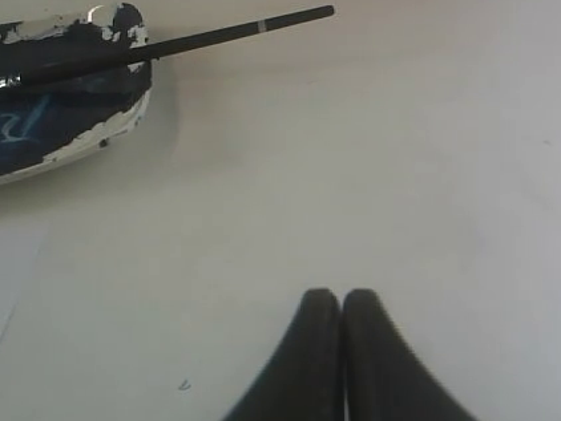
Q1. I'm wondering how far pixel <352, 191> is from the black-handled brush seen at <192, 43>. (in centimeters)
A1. about 19.7 cm

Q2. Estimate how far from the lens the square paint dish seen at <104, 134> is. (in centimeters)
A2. about 44.5 cm

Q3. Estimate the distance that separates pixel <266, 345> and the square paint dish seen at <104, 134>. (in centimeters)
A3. about 20.5 cm

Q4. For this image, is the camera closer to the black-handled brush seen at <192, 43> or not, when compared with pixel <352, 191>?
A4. no

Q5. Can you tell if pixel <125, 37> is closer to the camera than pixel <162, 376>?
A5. no

